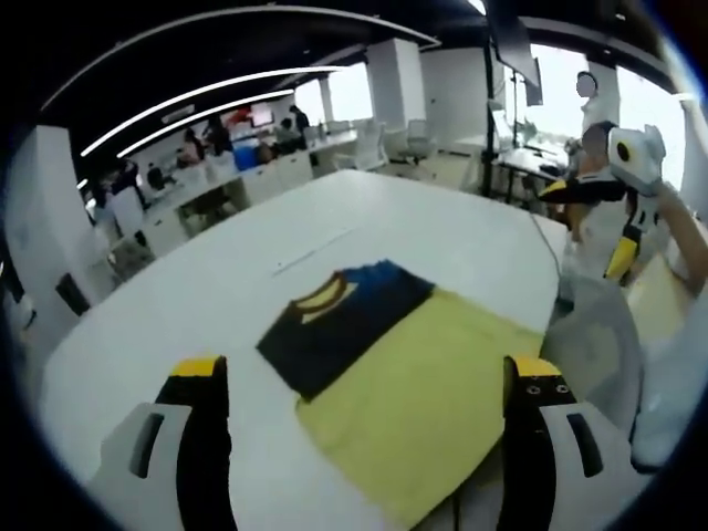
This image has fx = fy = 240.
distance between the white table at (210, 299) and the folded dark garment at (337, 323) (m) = 0.36
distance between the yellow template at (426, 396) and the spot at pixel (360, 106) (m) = 5.85
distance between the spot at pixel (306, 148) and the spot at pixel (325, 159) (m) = 0.65
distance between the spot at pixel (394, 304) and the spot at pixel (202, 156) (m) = 3.80
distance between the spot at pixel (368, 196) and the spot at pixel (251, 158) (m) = 1.89
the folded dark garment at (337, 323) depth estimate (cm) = 41
